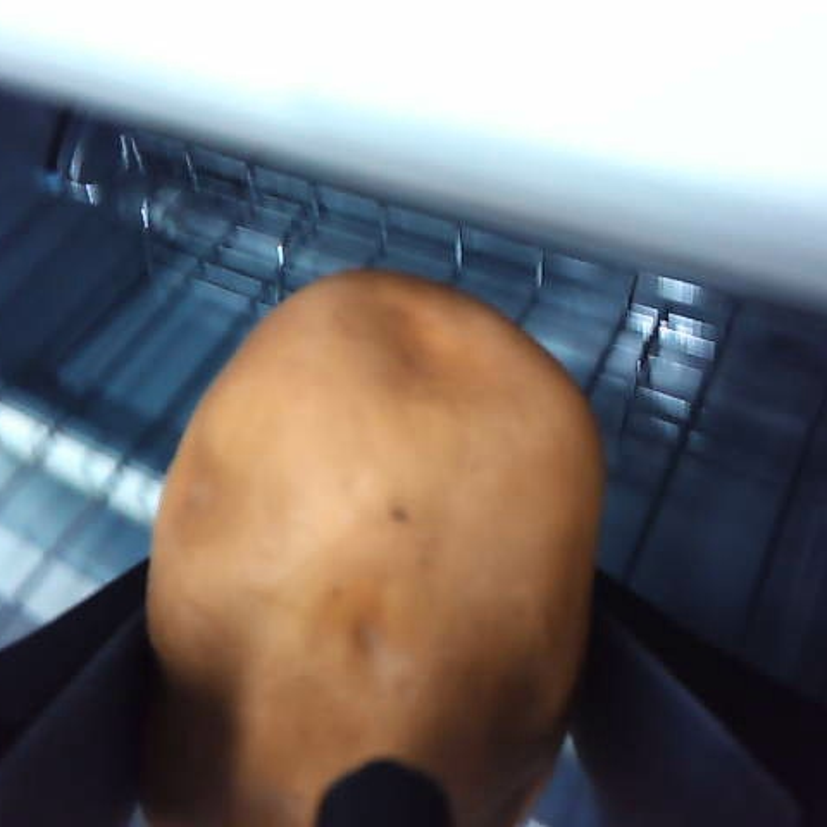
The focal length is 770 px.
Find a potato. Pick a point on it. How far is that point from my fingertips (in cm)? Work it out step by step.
Where the fingertips would meet: pixel (373, 561), depth ≈ 13.4 cm
Potato: pixel (378, 569), depth ≈ 8.3 cm
Forward = object depth - fingertip depth = 8.3 - 13.4 = -5.1 cm
Right of the fingertips ≈ 0.1 cm
Down from the fingertips ≈ -0.9 cm
Straight-line distance = √(forward² + right² + down²) = √((-5.1)² + 0.1² + (-0.9)²) = 5.2 cm
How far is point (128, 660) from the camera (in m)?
0.100
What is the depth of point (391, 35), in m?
0.076
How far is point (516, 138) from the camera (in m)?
0.080
